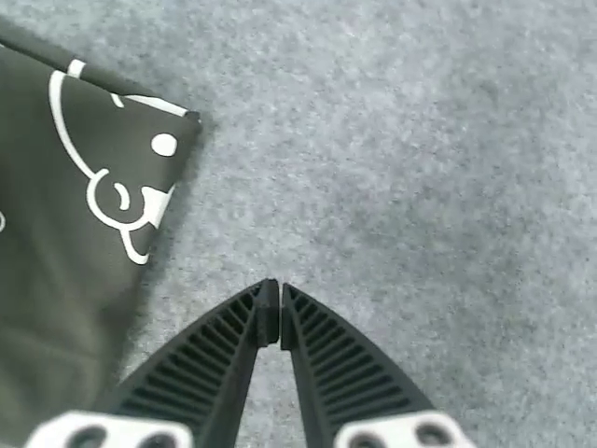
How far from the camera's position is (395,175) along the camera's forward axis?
213mm

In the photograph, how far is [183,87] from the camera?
0.657 ft

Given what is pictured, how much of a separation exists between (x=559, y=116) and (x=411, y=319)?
0.436 feet

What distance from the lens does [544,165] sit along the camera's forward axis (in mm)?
222

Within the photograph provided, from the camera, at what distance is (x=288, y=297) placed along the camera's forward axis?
12.7cm

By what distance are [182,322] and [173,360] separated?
0.112 metres

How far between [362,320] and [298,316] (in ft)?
0.338

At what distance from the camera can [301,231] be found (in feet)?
0.682

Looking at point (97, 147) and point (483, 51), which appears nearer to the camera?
point (97, 147)

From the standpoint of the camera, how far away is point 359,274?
0.212m

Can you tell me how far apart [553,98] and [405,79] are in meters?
0.081

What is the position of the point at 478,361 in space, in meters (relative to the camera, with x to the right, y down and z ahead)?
(0.088, 0.071, 0.219)

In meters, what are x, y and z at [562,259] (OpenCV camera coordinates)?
(0.135, 0.019, 0.224)

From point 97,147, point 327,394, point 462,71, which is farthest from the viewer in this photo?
point 462,71

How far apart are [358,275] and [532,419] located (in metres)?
0.123

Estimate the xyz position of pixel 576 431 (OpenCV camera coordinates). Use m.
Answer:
(0.147, 0.113, 0.229)

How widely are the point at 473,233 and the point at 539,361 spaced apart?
0.078 metres

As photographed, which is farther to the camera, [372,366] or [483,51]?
[483,51]

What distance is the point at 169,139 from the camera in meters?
0.200

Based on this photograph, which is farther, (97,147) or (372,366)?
(97,147)

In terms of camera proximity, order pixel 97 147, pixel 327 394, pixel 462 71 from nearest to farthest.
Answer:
pixel 327 394
pixel 97 147
pixel 462 71

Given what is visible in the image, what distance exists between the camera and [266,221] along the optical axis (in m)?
0.205

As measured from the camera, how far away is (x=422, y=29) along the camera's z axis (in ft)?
0.705
